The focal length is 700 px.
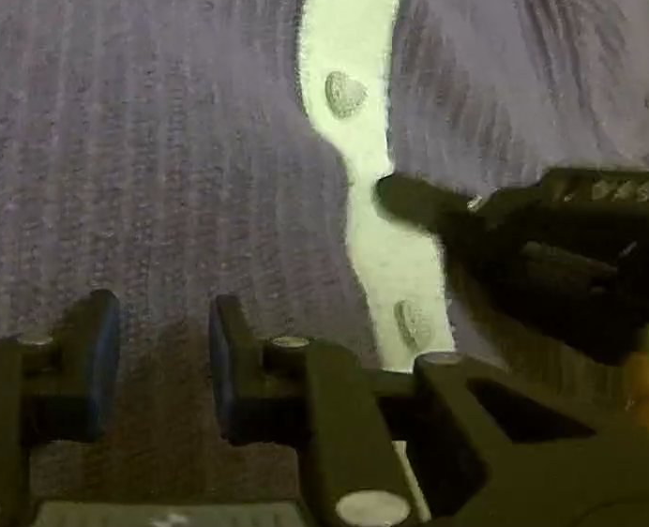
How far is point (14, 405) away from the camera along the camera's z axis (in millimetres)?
82

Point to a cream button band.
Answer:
(352,30)

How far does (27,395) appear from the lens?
0.297 feet

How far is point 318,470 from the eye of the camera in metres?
0.076

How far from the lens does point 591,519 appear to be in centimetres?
6.6

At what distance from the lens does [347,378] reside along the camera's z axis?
0.099 meters
